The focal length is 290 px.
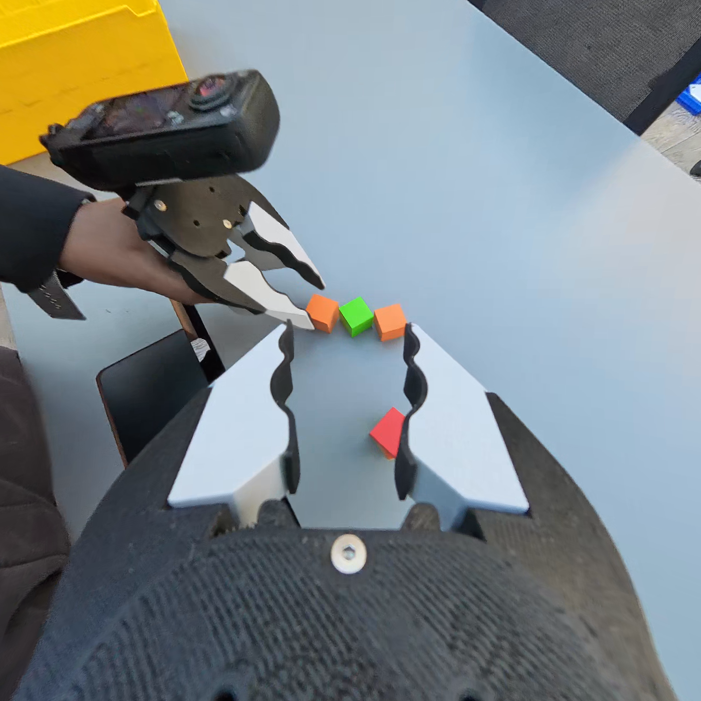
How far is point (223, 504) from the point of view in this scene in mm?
61

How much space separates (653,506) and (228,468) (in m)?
0.352

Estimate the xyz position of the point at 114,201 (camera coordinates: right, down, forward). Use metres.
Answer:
(-0.158, -0.101, 0.197)

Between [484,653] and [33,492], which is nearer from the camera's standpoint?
[484,653]

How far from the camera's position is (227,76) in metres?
0.127

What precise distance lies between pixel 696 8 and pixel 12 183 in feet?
2.291

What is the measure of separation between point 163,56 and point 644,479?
0.687 metres

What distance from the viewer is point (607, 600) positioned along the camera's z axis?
0.048 meters

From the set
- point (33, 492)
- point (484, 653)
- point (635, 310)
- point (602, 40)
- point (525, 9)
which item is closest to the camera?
point (484, 653)

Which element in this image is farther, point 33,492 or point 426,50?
point 426,50

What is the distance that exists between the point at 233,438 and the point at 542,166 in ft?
1.534

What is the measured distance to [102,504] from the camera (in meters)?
0.061

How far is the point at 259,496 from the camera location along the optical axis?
6.6 centimetres

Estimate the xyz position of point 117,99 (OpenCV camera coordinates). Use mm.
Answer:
(-115, -124, 145)

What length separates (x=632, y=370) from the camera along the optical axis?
0.285m

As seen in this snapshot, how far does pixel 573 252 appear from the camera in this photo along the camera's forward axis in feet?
1.072

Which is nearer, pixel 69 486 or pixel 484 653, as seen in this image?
pixel 484 653

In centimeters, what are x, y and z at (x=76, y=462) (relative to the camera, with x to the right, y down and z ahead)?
(-25.3, 10.3, 27.1)

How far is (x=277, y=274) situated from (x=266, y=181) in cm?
13.6

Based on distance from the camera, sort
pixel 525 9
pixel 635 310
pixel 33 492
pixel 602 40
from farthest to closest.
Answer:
1. pixel 525 9
2. pixel 602 40
3. pixel 635 310
4. pixel 33 492

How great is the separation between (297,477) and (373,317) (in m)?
0.235

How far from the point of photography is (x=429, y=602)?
4.4 cm

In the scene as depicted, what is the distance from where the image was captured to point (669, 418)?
271 mm
